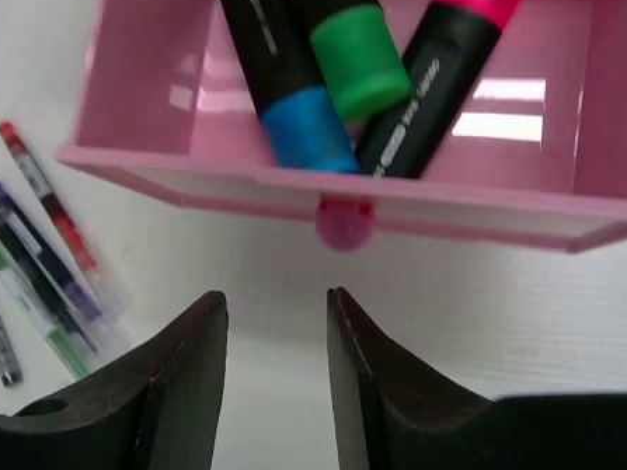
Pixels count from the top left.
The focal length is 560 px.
**Question:** Do you have the pens in sight? (Y/N)
**Answer:** Y

